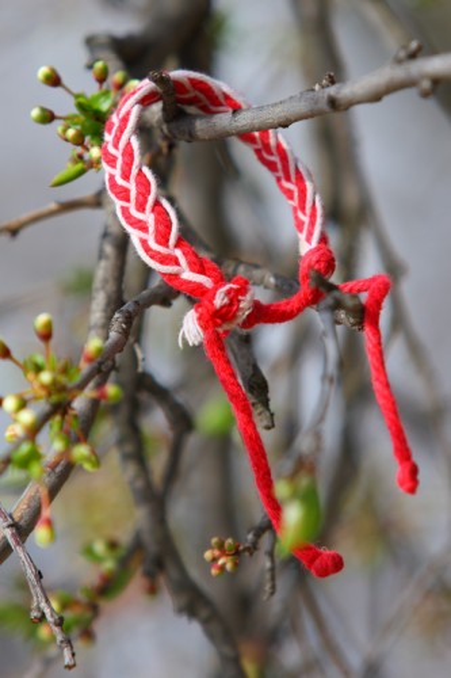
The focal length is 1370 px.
Operator: how long the red woolen cord at (x=236, y=294) in real life
Use inches. Roughly is fine. Spell it out.
Robot: Five inches
Operator: Estimate the physical length of the red yarn tassel at (x=260, y=456) from the picture. Use inches. Roughly is fine. Spell it out.
Robot: Three inches
Operator: Need to know how long the knot in yarn at (x=218, y=311) is before moving on. Use inches. Roughly is fine. Spell it out.
Robot: One inch
